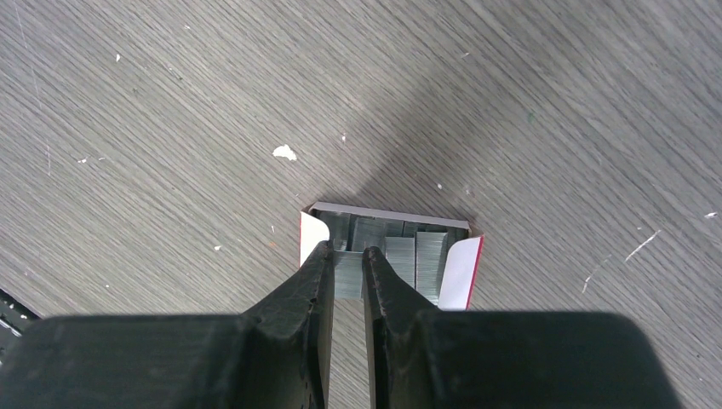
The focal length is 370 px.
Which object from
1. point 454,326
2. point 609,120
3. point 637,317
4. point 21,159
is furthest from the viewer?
point 21,159

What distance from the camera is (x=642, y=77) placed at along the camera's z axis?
0.128 meters

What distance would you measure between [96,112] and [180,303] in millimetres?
105

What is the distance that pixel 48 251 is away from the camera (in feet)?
0.669

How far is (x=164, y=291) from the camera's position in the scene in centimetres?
20.0

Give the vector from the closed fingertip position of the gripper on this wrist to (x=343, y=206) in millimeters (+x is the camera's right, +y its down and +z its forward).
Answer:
(-3, -19, 13)

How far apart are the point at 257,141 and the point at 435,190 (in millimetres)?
80

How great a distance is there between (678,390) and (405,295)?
0.170 meters

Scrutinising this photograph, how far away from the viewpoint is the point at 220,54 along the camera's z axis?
0.150 m

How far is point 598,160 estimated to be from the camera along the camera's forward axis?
14.0 centimetres

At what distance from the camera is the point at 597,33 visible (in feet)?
0.412

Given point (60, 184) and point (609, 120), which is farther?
point (60, 184)

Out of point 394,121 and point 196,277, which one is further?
point 196,277

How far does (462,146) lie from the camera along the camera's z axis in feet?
0.482

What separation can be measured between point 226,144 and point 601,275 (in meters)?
0.173

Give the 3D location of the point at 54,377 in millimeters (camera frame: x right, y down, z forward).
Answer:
(-25, 14, 31)

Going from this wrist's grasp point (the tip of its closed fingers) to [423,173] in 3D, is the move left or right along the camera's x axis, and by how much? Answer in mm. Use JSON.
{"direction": "right", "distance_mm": 31}

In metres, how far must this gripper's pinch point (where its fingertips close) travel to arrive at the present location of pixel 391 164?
0.041

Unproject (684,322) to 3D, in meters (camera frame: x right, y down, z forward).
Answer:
(0.141, 0.049, 0.157)

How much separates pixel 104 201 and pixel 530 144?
20.2 cm

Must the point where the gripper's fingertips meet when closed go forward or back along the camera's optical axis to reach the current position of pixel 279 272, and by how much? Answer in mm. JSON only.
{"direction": "forward", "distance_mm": 34}

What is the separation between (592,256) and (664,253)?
0.027 metres

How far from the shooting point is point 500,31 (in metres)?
0.130

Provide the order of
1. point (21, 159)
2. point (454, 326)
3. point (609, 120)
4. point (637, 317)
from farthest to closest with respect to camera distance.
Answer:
1. point (21, 159)
2. point (637, 317)
3. point (609, 120)
4. point (454, 326)

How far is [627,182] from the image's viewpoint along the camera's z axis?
0.141 m

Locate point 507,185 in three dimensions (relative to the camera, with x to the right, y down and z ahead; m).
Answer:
(0.061, -0.010, 0.149)

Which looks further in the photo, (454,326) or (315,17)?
(315,17)
